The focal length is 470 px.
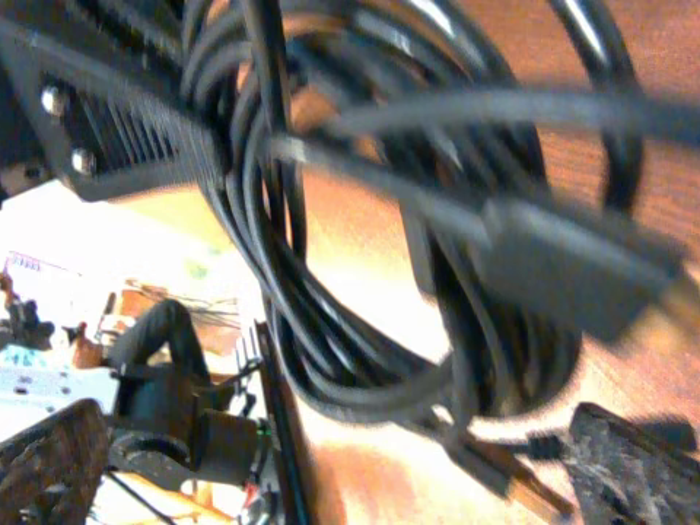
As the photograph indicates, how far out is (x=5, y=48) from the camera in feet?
0.432

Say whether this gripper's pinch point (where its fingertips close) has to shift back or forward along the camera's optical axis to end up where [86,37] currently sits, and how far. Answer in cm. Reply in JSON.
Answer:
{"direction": "forward", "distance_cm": 3.6}

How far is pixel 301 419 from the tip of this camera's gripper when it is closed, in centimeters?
39.5

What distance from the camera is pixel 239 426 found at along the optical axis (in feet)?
1.447

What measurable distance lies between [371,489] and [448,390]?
0.282 m

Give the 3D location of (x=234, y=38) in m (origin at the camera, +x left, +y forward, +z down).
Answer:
(0.025, 0.102, -0.049)

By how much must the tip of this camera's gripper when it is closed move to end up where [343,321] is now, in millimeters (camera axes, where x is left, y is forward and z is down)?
(-1, 32, -19)

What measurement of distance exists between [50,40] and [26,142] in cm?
4.6

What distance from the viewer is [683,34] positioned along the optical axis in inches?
10.76

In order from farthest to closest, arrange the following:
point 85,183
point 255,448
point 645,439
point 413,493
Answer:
1. point 255,448
2. point 413,493
3. point 85,183
4. point 645,439

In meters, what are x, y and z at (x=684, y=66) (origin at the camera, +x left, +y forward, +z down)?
(-0.186, 0.265, -0.109)

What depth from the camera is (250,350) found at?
1.942ft

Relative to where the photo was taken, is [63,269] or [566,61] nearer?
[566,61]

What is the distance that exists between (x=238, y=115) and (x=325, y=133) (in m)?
0.035

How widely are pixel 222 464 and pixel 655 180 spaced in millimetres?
392

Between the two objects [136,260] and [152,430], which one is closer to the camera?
[152,430]

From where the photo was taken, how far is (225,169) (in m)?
0.126

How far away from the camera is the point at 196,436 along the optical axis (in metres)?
0.413

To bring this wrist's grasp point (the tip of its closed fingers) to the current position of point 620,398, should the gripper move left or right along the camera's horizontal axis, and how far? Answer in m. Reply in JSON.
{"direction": "right", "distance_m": 0.133}

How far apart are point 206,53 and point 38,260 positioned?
255.4cm

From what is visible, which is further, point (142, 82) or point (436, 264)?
point (142, 82)

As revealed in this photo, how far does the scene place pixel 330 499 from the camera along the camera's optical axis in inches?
15.23

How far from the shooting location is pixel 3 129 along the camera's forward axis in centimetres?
15.0

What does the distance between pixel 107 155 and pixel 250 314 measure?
0.546 metres

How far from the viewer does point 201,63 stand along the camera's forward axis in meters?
0.113

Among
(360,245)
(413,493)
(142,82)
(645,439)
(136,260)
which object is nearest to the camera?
(645,439)

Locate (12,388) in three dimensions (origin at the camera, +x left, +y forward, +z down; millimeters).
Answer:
(255, 348, 95)
